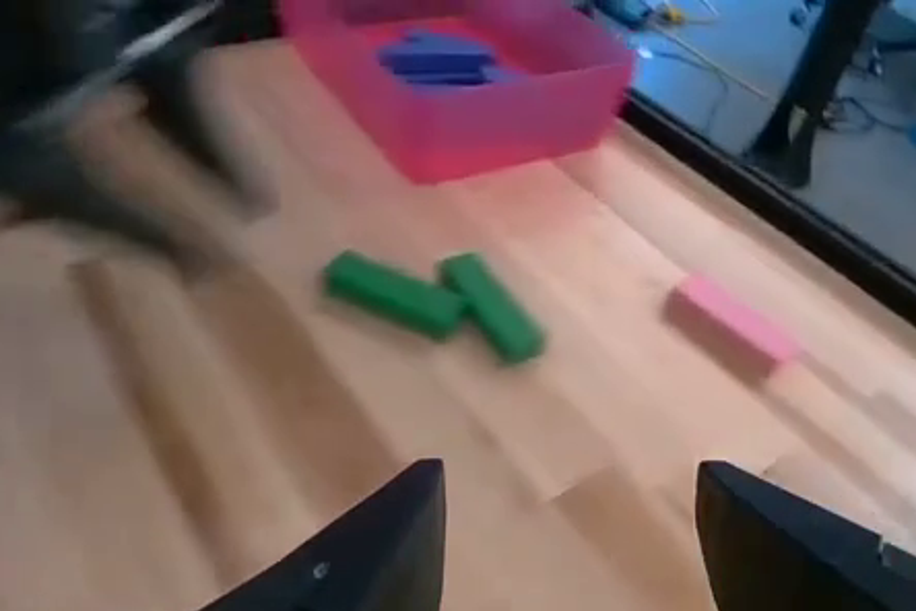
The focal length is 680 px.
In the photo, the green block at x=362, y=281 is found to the left of the gripper.
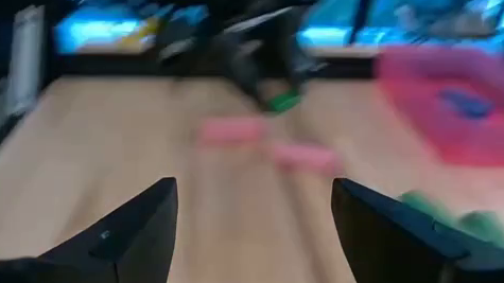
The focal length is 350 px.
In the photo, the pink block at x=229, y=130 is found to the left of the gripper.
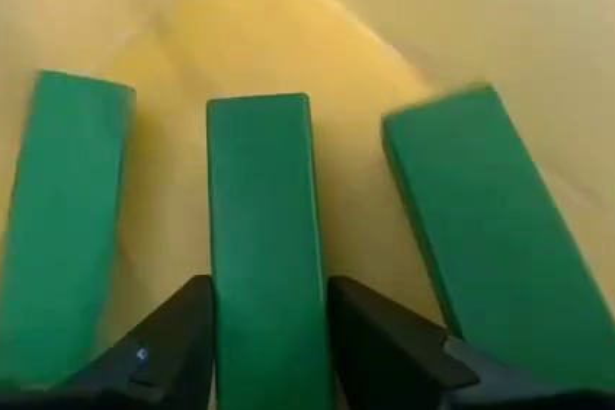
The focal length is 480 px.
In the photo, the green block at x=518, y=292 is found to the right of the gripper.
